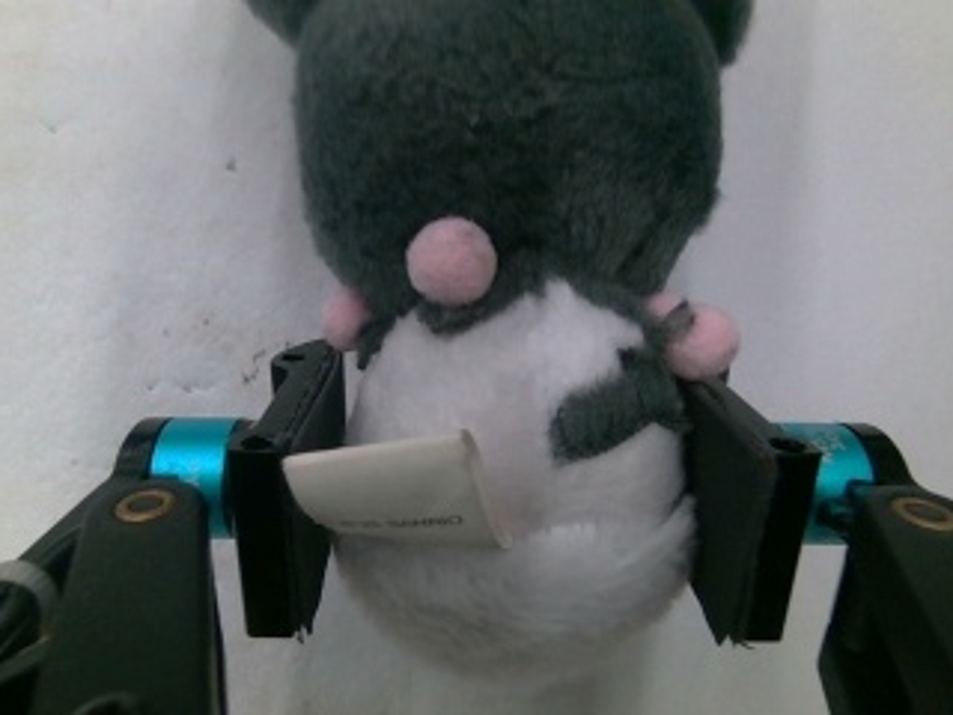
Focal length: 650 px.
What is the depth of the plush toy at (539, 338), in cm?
7.6
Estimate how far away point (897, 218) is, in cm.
12.3
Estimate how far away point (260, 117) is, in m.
0.129
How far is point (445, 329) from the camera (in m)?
0.074
